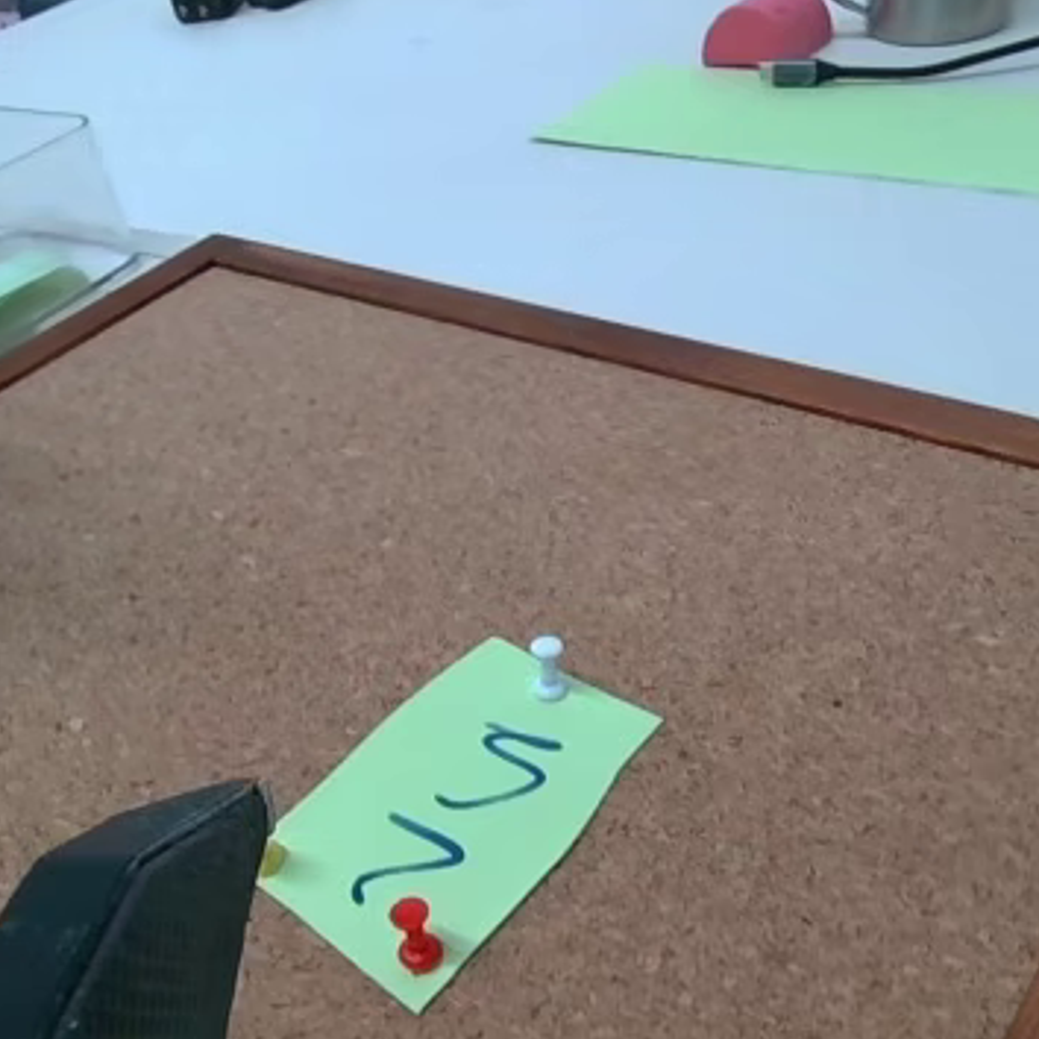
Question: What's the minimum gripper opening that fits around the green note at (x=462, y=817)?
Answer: 0.066 m

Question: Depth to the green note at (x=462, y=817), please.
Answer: 0.220 m

